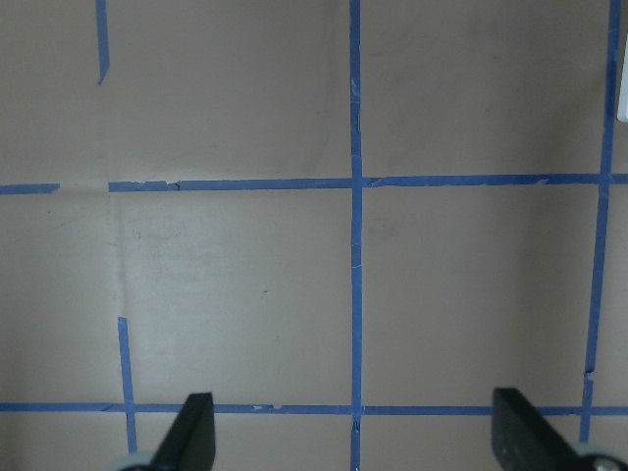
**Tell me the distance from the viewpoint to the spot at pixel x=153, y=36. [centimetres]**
About 43.8 cm.

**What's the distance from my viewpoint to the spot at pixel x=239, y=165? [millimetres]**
About 452 mm.

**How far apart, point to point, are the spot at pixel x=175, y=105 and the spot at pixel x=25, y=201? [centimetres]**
About 18.7 cm.

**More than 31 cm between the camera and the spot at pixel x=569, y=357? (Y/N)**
Y.

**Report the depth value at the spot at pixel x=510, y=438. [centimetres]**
About 13.1 cm.

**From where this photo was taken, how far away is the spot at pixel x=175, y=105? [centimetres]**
About 44.7 cm.

